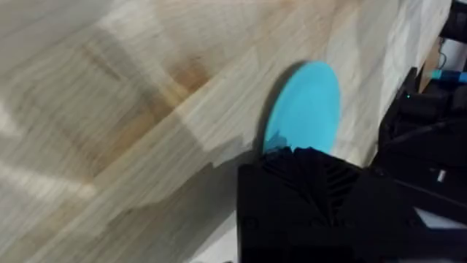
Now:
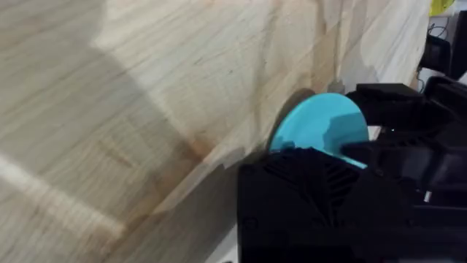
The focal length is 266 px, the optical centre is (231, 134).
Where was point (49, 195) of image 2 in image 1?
[32, 93]
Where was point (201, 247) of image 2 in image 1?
[200, 182]
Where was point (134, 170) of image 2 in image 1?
[124, 85]
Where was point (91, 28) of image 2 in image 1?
out of view
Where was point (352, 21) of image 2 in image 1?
out of view
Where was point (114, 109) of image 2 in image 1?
[98, 12]
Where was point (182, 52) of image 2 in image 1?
out of view
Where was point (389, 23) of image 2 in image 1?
out of view
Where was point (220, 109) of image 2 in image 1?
[217, 35]
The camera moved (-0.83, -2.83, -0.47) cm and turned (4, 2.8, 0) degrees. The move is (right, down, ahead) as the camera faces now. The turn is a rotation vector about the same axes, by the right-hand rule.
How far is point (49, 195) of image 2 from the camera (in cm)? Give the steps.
In image 1: (32, 93)
Lens distortion: small
Corrected for the turn = (32, 93) rotated by (-4, -2.8, 0) degrees = (13, 111)
Shift in y = 111 − 195 = -84 px
Pixels from centre = 111 − 134 = -23 px
Depth = (focal length × move down − pixels from centre × move ahead) ÷ shift = (266 × (-2.83) − (-23) × (-0.47)) ÷ (-84) = (-752.78 − 10.81) ÷ (-84) = -763.59 ÷ (-84) = 9.1 cm
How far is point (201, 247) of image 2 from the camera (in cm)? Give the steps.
In image 1: (200, 182)
Lens distortion: small
Corrected for the turn = (200, 182) rotated by (-4, -2.8, 0) degrees = (186, 202)
Shift in y = 202 − 247 = -45 px
Pixels from centre = 202 − 134 = 68 px
Depth = (focal length × move down − pixels from centre × move ahead) ÷ shift = (266 × (-2.83) − 68 × (-0.47)) ÷ (-45) = (-752.78 − (-31.96)) ÷ (-45) = -720.82 ÷ (-45) = 16.0 cm
